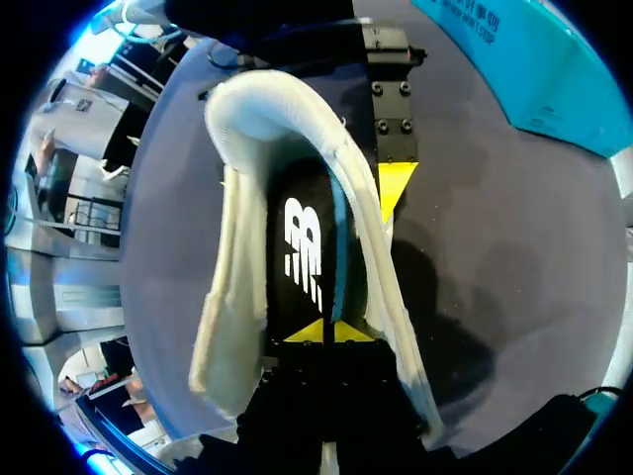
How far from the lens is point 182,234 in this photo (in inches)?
7.89

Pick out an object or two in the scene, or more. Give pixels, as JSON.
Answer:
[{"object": "insole", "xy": [306, 246]}]

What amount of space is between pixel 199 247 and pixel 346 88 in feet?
0.737

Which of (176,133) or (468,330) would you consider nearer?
(468,330)

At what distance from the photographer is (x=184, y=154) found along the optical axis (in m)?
0.217

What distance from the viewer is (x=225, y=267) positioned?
0.081 meters

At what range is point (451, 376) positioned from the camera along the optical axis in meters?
0.124

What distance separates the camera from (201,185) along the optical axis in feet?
0.652

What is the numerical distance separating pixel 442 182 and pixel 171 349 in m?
0.369

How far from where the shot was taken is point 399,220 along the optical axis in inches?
5.76

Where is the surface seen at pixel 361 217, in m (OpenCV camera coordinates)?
(0.011, -0.009, 0.072)

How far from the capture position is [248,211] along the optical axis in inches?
3.61

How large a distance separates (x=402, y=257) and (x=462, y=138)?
0.393ft

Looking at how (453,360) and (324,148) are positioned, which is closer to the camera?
(324,148)

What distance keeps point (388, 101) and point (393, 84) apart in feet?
0.034

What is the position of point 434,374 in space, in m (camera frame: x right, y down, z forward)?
(0.084, 0.106, 0.128)

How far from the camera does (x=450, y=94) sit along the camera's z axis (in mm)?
140

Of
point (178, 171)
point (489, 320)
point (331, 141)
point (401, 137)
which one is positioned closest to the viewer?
point (331, 141)
